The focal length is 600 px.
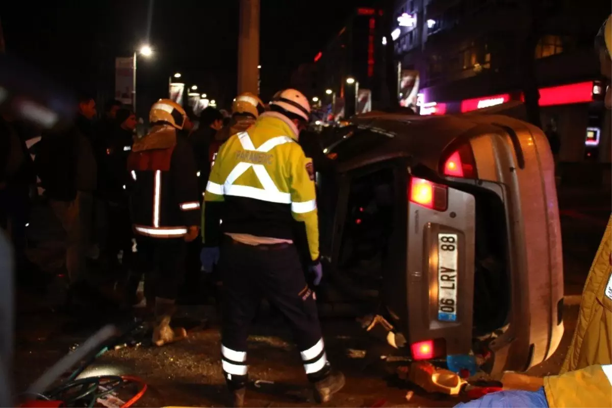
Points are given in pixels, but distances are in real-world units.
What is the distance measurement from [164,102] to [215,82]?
36696mm

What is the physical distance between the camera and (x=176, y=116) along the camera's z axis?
5.00 metres

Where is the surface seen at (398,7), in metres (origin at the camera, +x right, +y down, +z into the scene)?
(9.34, -19.80, 60.50)

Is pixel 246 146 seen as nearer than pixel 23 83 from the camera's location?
Yes

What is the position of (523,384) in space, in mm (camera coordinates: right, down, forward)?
(1335, 1108, 3682)

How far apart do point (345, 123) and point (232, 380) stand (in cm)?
363

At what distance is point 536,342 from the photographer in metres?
3.88

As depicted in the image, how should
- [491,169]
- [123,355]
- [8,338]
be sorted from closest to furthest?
[8,338], [491,169], [123,355]

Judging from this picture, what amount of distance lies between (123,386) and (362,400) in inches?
63.9

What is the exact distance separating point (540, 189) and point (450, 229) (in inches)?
23.8

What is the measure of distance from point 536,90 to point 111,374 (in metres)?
18.8

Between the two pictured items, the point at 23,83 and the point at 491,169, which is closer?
the point at 491,169

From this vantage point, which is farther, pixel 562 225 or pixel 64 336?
pixel 562 225

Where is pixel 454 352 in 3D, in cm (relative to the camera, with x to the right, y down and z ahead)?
(98, 98, 397)

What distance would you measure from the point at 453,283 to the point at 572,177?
17807 millimetres

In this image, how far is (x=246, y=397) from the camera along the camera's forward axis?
13.3 feet

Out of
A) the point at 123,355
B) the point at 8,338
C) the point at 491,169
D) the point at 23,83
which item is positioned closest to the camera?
the point at 8,338

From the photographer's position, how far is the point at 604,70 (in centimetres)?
190

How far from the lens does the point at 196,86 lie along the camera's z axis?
53.6 m

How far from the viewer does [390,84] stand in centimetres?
2336

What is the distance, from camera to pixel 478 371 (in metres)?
4.30

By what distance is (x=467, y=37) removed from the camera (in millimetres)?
39250

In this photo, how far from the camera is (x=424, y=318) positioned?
12.8ft
